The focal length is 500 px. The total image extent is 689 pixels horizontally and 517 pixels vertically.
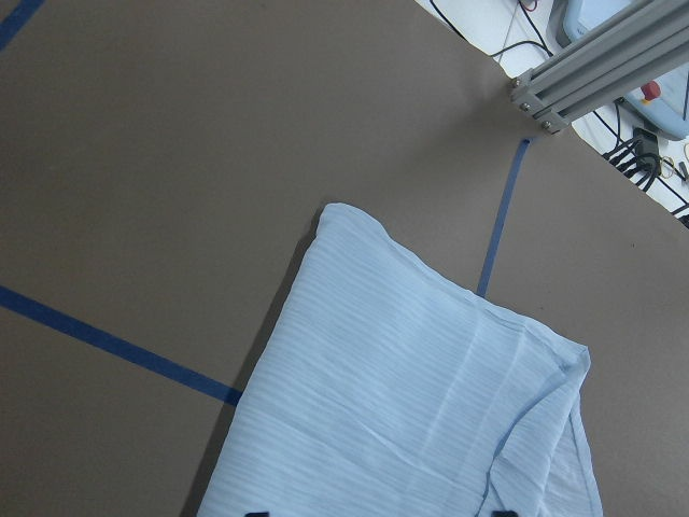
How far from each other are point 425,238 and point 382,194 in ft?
0.176

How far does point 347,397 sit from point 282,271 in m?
0.102

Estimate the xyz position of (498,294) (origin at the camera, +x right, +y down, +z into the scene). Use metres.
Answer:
(0.140, 0.030, 0.456)

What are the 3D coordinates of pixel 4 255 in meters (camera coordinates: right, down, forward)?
(-0.194, -0.003, 0.285)

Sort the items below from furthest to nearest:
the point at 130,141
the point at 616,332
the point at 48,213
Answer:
the point at 616,332 > the point at 130,141 > the point at 48,213

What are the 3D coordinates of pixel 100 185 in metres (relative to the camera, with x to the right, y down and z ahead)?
(-0.155, -0.048, 0.317)

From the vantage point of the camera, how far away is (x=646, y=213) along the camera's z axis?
1.949 feet

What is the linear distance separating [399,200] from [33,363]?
28.6 centimetres

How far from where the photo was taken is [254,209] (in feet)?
1.188

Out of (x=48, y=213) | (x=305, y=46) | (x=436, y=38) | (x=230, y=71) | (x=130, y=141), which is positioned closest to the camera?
(x=48, y=213)

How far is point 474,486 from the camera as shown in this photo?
1.299ft

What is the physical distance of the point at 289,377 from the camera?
344 mm

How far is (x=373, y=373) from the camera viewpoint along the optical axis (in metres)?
0.377

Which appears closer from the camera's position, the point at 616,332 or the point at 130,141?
the point at 130,141

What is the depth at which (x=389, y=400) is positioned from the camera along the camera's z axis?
14.87 inches

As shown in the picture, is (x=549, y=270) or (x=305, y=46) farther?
(x=549, y=270)

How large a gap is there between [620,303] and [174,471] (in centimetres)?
47.0

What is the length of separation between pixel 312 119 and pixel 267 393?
215 mm

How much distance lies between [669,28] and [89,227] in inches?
17.88

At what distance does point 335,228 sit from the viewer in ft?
1.280

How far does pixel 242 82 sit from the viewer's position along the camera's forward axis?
0.379 metres

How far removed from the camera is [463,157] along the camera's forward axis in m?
0.471

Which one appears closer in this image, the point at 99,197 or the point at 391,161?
the point at 99,197
